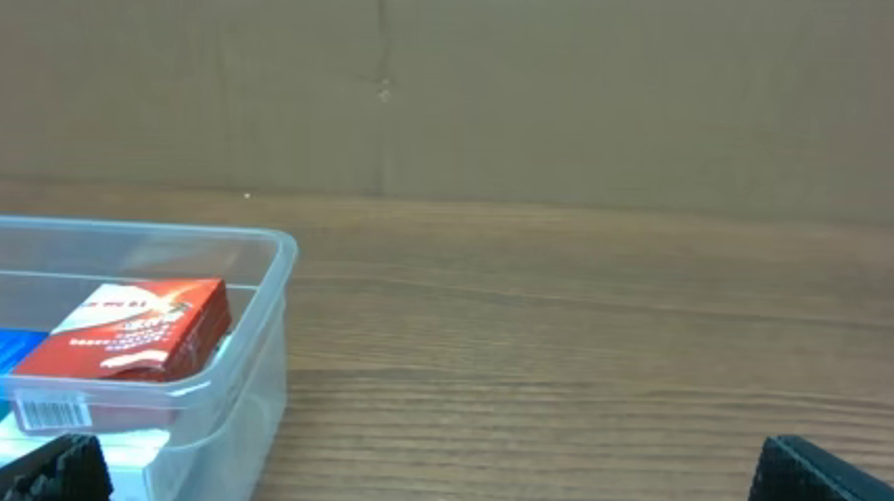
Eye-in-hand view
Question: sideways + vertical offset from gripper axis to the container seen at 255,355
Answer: To center the container seen at 255,355 on the tool axis, the gripper moves 7 centimeters left and 10 centimeters down.

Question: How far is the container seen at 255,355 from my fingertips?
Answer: Around 21 centimeters to the container seen at 255,355.

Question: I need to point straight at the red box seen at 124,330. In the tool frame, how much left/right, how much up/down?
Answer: The in-plane displacement from the gripper axis to the red box seen at 124,330 amounts to 14 centimeters left and 10 centimeters down.

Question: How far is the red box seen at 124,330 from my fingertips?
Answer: Around 26 centimeters to the red box seen at 124,330.

